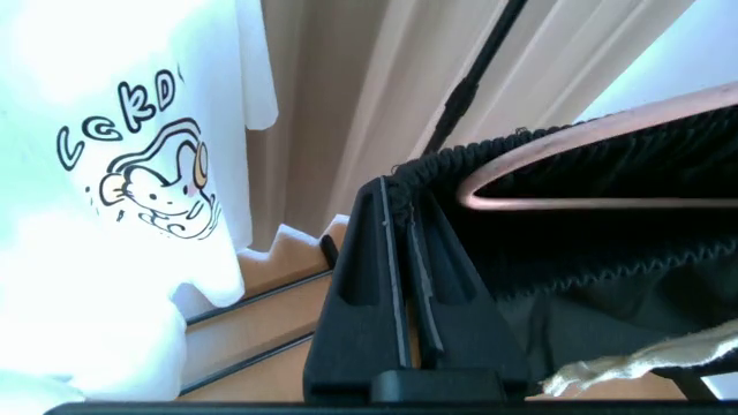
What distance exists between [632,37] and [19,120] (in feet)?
4.151

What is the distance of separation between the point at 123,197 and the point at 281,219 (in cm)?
76.8

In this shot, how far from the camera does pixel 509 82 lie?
96.9cm

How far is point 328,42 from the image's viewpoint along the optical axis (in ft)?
2.188

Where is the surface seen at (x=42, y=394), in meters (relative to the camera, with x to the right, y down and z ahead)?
(-0.262, 0.154, 0.304)

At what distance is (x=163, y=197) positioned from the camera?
40.8 centimetres

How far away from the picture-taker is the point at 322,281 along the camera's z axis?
1.274 metres

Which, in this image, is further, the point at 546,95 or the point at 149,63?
the point at 546,95

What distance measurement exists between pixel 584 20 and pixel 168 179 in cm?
95.1

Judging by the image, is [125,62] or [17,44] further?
[125,62]

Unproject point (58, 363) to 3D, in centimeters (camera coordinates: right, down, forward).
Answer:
(-27.4, 14.2, 33.4)

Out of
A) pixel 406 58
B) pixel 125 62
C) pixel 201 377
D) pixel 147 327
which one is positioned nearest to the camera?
pixel 125 62

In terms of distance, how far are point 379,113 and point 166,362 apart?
65.9 cm

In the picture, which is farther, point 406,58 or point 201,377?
point 201,377

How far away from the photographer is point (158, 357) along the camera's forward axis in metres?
0.564

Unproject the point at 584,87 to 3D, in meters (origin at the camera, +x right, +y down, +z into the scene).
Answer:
(0.668, -0.362, 1.127)

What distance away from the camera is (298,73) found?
703mm

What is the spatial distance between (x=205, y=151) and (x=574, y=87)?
1085 mm

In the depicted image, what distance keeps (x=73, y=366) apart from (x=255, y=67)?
0.390m

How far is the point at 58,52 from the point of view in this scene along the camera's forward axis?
0.789 feet

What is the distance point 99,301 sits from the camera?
0.384 m

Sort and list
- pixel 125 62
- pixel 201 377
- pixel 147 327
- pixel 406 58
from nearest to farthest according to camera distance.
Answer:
pixel 125 62 → pixel 147 327 → pixel 406 58 → pixel 201 377

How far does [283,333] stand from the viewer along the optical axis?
1.148m
